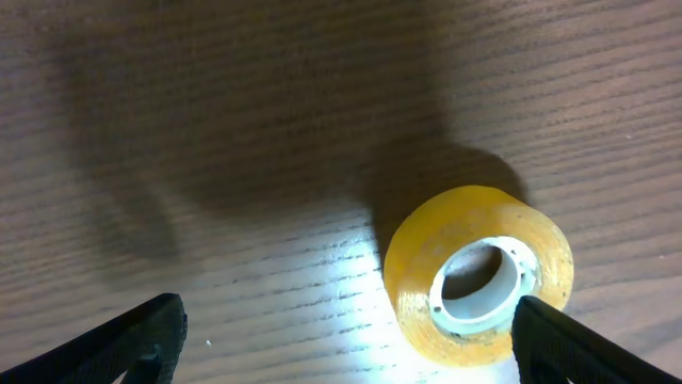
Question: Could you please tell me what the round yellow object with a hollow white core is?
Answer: A roll of tape

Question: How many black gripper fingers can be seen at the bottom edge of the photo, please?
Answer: Two

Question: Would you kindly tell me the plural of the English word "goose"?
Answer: Geese

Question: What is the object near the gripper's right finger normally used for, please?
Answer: Sticking things together

Question: gripper to the tape roll at (481, 271): go left or go right?
Answer: Right, judging by the image.

Question: How far is the tape roll at (481, 271) in front of your fingers, counting only the gripper's forward direction?
Answer: I'd say 0.028 metres.

